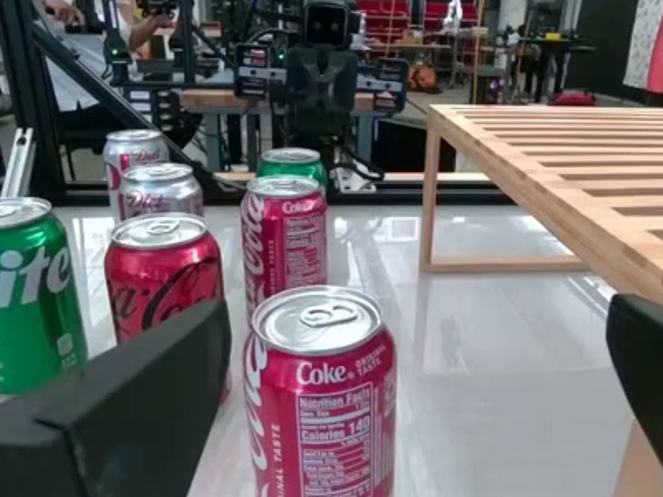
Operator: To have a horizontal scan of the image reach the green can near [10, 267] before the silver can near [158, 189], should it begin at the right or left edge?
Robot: left
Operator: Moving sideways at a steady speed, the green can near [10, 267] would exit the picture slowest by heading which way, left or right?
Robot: right
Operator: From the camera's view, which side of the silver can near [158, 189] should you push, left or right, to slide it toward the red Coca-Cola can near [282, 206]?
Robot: left
